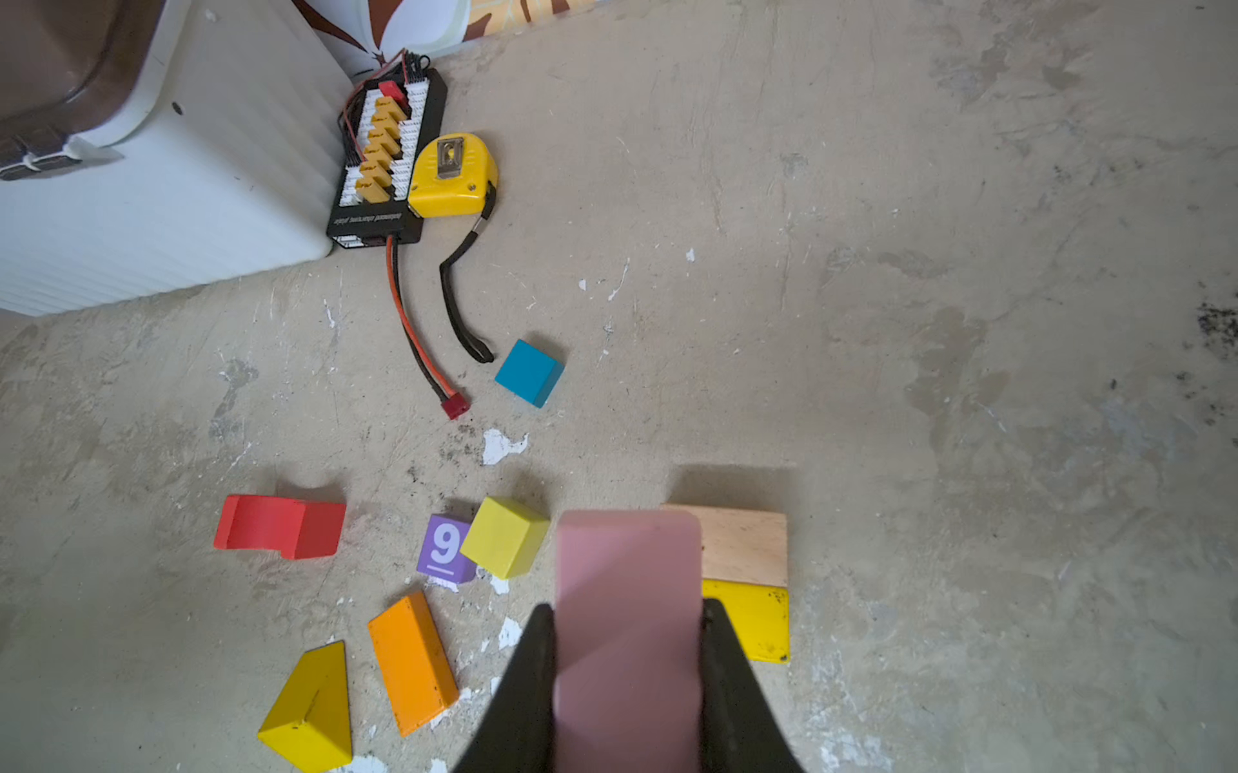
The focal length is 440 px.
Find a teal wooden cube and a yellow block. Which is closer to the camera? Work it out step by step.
Teal wooden cube: pixel (530, 372), depth ≈ 26.1 cm
Yellow block: pixel (307, 731), depth ≈ 22.3 cm
Depths: 22.3 < 26.1
Closer: yellow block
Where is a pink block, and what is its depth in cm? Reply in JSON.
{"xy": [629, 554], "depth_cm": 8.7}
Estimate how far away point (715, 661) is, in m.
0.076
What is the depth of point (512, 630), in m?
0.240
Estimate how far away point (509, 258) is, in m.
0.304
